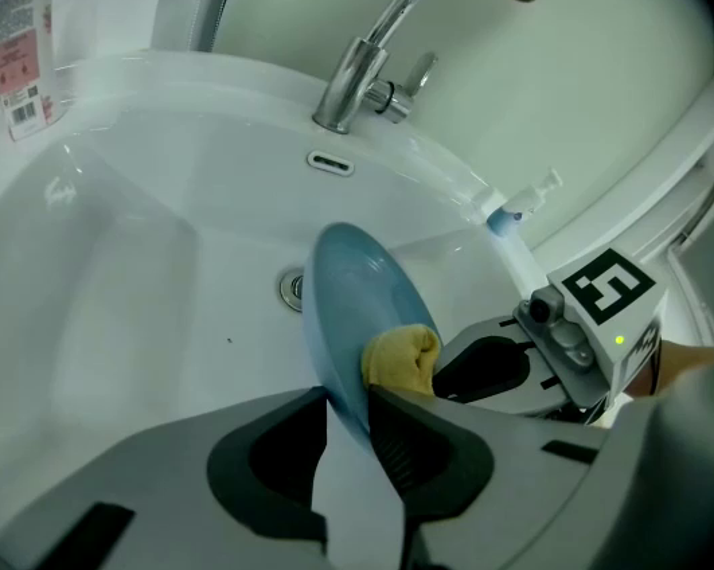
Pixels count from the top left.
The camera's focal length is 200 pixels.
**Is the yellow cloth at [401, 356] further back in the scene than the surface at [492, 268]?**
Nope

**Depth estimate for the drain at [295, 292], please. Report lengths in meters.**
0.243 m

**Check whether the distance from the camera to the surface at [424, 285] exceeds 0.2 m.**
Yep

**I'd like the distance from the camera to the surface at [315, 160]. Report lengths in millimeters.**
197 mm

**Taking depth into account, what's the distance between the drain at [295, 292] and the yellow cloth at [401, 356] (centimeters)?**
16.0 cm

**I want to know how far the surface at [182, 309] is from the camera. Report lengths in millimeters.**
163 mm

